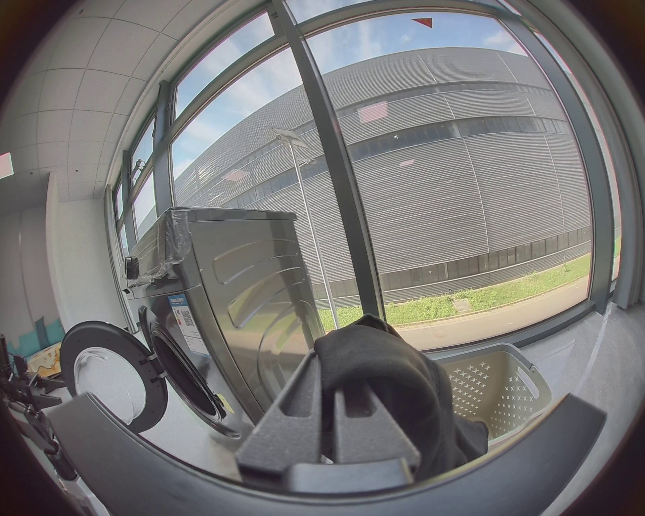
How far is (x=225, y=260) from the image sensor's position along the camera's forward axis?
0.28 metres

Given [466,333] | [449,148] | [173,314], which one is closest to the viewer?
[173,314]

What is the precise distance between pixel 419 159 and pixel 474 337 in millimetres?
871

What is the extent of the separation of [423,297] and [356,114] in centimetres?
86.8

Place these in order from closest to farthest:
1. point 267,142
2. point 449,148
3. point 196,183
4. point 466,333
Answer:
point 449,148 < point 466,333 < point 267,142 < point 196,183

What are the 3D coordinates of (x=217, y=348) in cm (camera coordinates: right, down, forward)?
(-16.4, 14.2, 22.9)

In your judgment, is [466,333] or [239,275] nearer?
[239,275]

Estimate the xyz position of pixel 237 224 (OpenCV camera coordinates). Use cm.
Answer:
(-17.1, -6.8, 32.7)

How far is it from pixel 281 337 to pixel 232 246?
0.23 m

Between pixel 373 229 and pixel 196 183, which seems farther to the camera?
pixel 196 183

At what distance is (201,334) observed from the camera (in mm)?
217

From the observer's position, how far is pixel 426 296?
0.70 m

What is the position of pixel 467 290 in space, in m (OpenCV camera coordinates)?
(0.641, 0.143, 0.632)

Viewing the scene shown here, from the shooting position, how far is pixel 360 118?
2.053 feet

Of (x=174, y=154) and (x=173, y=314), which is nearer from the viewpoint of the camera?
(x=173, y=314)

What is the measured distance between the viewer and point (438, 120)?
527 millimetres

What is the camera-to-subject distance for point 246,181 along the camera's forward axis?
92.8cm

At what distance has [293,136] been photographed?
0.75 metres

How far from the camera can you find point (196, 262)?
0.752ft

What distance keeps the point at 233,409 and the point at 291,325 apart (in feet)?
0.76

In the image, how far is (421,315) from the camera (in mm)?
730

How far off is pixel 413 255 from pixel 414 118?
0.59m

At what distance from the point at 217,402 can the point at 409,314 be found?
0.80 metres
